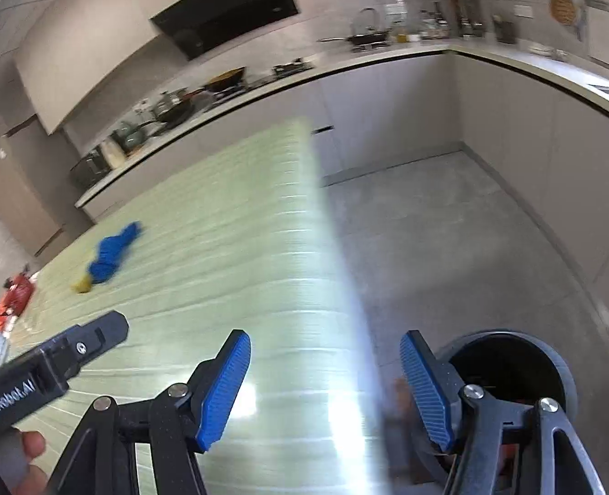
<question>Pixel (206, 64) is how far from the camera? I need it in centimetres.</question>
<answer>Maybe 165.5 cm.</answer>
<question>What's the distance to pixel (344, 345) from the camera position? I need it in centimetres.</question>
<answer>19.7 cm, roughly.</answer>
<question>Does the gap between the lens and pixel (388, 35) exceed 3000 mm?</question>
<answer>No.</answer>
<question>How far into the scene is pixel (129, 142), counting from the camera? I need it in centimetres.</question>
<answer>Its depth is about 177.8 cm.</answer>
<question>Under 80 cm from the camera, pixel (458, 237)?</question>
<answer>No.</answer>
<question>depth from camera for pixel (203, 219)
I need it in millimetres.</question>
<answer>Estimated at 386 mm.</answer>
